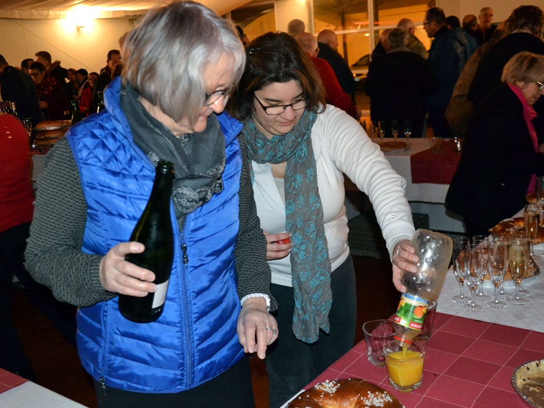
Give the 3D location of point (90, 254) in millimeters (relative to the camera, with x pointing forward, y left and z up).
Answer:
(1161, 382, -106)

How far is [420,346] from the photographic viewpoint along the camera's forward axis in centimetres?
120

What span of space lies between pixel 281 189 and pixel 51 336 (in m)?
2.35

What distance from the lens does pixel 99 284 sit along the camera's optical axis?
1.11m

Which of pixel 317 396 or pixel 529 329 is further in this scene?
pixel 529 329

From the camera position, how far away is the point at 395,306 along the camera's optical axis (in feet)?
11.5

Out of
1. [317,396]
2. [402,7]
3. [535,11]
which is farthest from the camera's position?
[402,7]

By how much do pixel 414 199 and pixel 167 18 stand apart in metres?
2.98

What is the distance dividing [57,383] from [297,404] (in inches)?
89.5

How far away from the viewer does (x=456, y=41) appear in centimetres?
571

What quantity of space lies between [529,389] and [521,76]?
227 cm

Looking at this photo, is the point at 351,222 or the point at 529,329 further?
the point at 351,222

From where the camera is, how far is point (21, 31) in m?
11.9

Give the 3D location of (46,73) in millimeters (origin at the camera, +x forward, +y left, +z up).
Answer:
(7761, 3170, 1831)

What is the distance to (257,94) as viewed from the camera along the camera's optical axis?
1.65 meters

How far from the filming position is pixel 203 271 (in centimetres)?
126

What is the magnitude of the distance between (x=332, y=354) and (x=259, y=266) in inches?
25.6

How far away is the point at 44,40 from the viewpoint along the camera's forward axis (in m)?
12.4

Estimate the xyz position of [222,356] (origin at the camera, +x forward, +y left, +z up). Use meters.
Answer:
(1.35, 0.12, -0.37)

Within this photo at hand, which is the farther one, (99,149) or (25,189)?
(25,189)

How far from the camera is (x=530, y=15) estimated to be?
3.94 metres

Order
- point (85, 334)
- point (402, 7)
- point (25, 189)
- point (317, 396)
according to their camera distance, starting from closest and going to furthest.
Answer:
point (317, 396), point (85, 334), point (25, 189), point (402, 7)

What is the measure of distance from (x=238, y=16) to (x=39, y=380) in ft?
42.1
